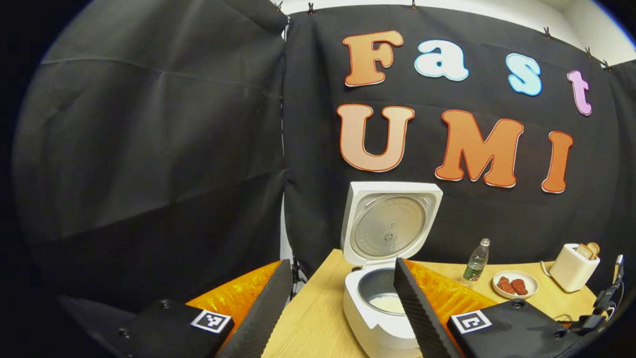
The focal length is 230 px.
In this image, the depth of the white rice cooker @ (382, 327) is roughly 28.1 cm.
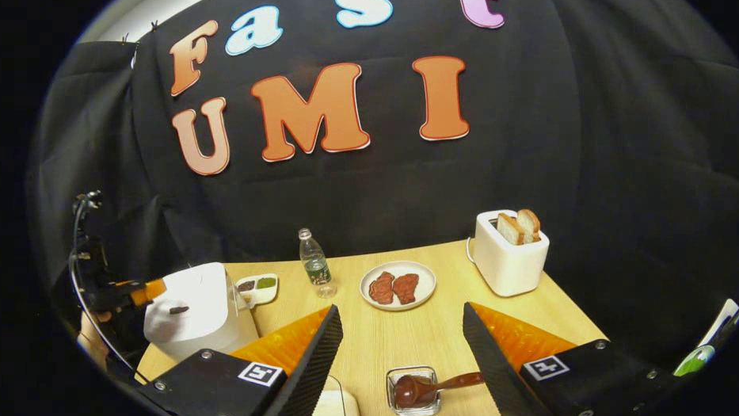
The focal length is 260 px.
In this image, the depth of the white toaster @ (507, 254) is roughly 44.6 cm.
